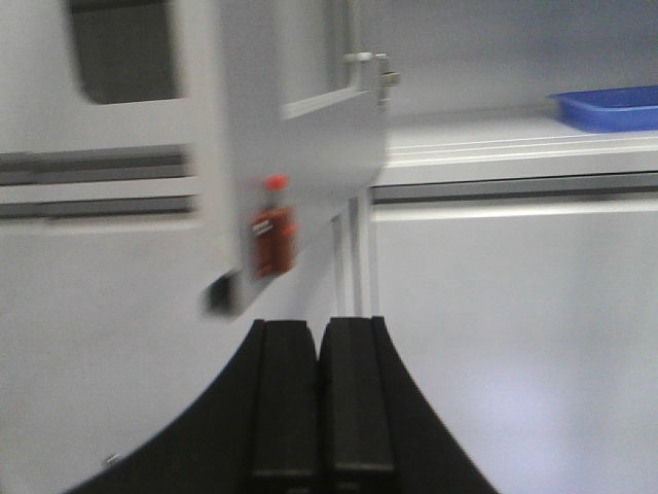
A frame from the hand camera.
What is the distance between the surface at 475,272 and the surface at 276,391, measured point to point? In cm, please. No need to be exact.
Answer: 62 cm
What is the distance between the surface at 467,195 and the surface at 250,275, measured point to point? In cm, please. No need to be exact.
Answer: 44 cm
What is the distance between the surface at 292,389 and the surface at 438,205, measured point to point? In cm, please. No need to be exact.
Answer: 59 cm
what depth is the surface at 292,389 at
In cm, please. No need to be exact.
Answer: 9 cm
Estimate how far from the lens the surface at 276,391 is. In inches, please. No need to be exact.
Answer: 4 in
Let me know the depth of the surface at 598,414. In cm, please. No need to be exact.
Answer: 68 cm
